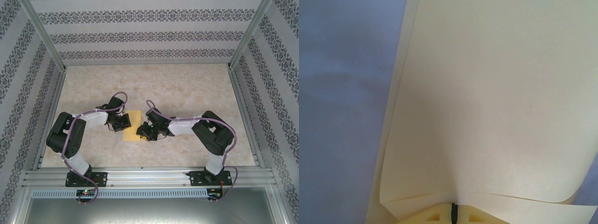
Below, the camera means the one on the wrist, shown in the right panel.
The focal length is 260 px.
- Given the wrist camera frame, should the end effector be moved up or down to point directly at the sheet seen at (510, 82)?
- up
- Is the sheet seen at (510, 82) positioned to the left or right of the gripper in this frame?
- right
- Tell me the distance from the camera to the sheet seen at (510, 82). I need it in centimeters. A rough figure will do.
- approximately 9 centimeters
